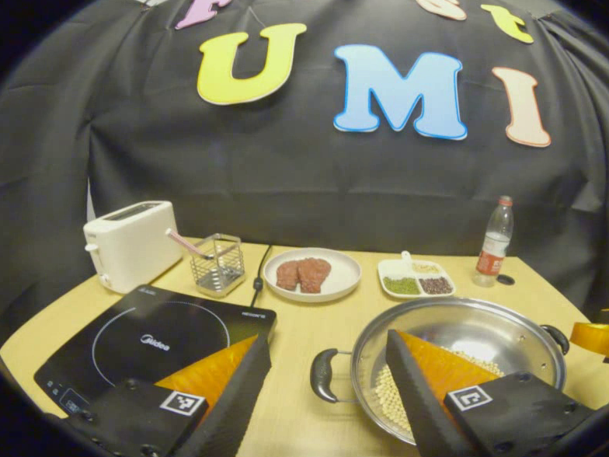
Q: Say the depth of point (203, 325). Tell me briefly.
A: In camera coordinates, point (203, 325) has a depth of 0.313m.
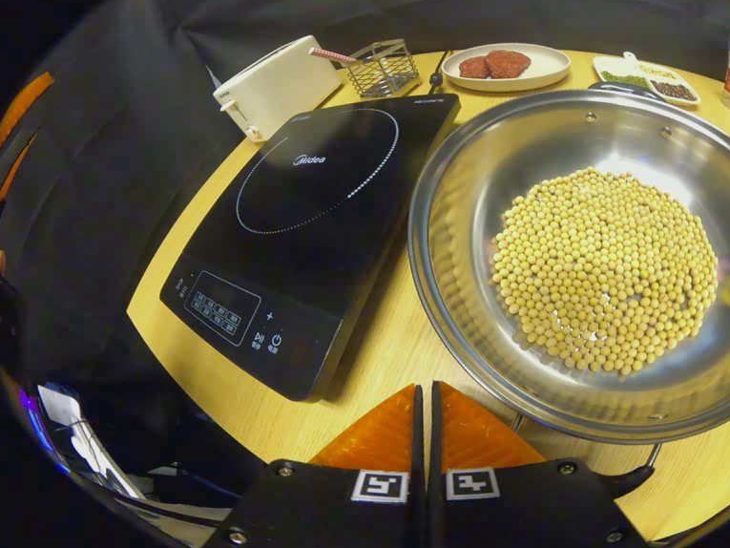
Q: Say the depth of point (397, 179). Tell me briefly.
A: In camera coordinates, point (397, 179) has a depth of 0.239m.
